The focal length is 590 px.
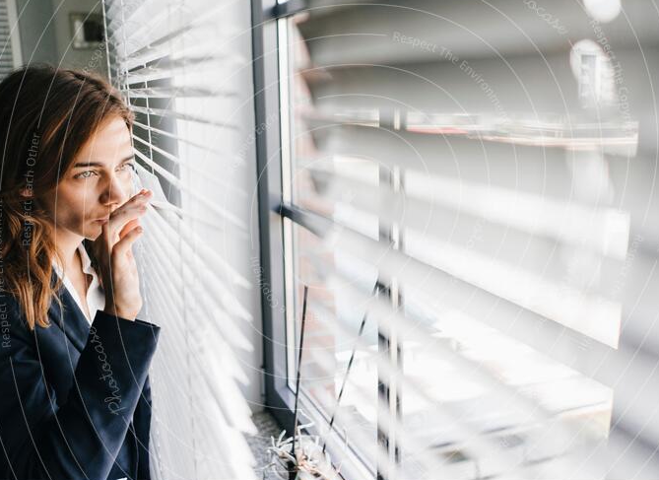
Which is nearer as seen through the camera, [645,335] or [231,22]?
[645,335]

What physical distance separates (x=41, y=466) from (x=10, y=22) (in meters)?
0.39

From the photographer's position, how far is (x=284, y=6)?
53 cm

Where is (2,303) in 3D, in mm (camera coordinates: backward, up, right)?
(-516, -54, -281)

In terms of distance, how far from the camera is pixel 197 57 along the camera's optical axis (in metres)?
0.54

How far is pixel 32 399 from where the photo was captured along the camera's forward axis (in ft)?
1.68

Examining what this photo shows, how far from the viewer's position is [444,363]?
1.76 feet

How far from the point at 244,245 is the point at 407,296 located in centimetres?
16

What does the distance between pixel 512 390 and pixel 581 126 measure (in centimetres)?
23

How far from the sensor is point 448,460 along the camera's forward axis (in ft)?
1.82

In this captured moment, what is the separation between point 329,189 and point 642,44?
0.92 ft

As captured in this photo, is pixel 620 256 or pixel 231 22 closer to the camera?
pixel 620 256

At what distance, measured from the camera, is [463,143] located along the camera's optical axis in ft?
1.62

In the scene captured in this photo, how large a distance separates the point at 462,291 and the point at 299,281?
0.16 meters

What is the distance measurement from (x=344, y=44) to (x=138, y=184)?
22 cm

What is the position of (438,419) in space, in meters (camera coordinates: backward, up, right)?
(-0.56, -0.17, 0.10)

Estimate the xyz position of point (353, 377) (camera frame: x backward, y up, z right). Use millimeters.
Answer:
(-579, -134, 23)

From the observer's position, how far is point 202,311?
1.86ft

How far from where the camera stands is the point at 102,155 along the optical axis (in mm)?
506

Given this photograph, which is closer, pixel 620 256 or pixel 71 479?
pixel 620 256

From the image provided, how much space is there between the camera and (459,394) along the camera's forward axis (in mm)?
542
